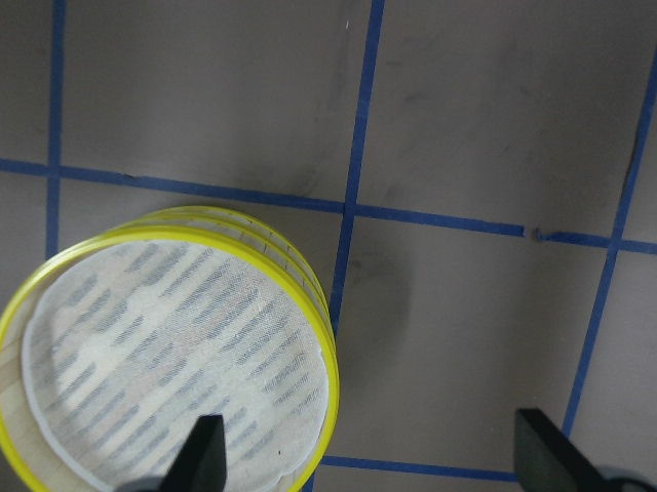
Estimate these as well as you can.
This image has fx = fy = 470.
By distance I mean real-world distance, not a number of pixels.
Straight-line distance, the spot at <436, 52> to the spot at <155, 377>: 12.9 in.
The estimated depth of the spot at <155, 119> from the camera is 15.1 in.
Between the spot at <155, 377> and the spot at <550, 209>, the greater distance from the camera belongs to the spot at <550, 209>.
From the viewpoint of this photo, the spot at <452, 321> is 16.9 in away.
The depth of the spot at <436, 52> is 15.1 in.
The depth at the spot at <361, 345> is 16.9 in.
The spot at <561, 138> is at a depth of 15.8 in.
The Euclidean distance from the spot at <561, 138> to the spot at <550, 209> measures 2.4 in.
